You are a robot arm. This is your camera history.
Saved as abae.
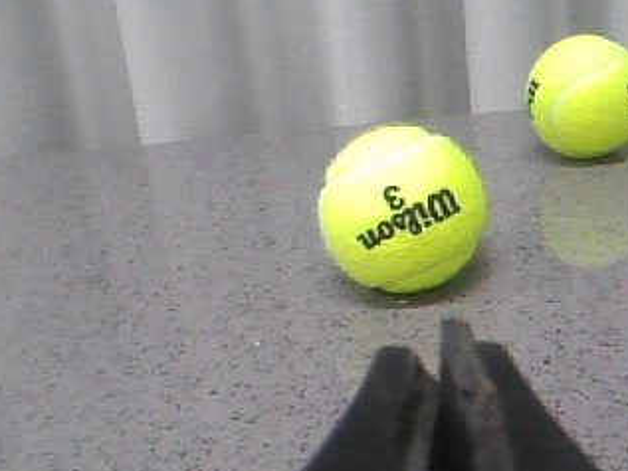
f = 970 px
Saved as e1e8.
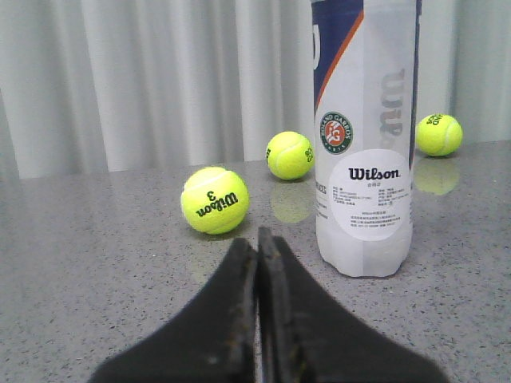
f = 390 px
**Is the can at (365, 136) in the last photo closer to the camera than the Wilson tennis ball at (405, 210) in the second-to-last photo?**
Yes.

